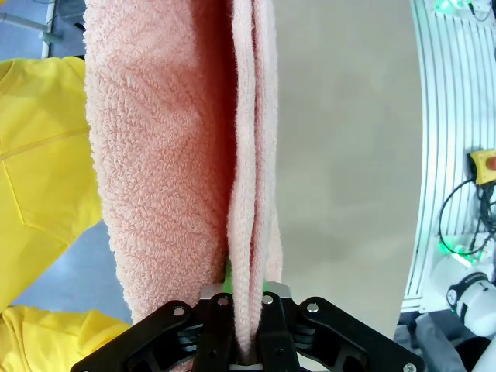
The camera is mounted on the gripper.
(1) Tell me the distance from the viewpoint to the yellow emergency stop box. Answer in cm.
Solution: Around 51.7cm
